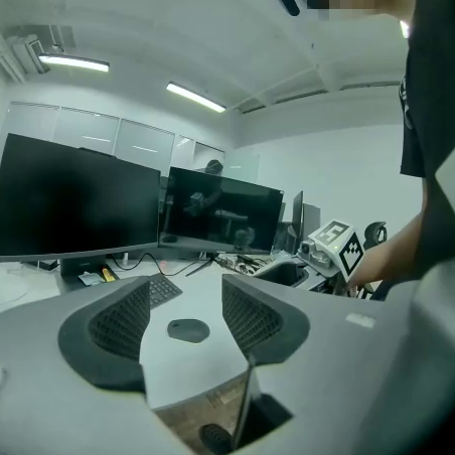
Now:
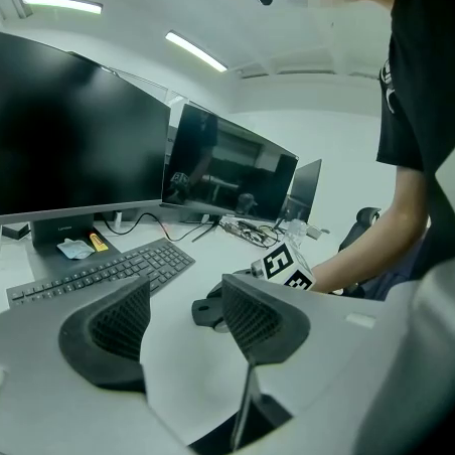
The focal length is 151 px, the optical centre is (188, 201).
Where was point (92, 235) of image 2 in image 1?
[104, 269]
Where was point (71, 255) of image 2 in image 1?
[88, 282]
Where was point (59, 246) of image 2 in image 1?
[80, 276]
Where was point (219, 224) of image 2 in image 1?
[215, 260]
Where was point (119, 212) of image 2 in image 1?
[126, 253]
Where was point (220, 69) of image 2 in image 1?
[220, 110]
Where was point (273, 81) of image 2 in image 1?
[271, 111]
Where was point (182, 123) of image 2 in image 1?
[170, 181]
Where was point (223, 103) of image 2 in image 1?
[228, 139]
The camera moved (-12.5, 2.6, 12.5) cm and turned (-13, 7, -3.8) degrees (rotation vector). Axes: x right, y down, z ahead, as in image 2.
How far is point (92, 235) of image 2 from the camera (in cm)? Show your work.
Match in image 1: (104, 269)
Lens distortion: too large to triangulate
Depth ≈ 38.6 cm
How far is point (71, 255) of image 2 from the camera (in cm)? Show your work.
Match in image 1: (88, 282)
Lens distortion: too large to triangulate
Depth ≈ 28.8 cm
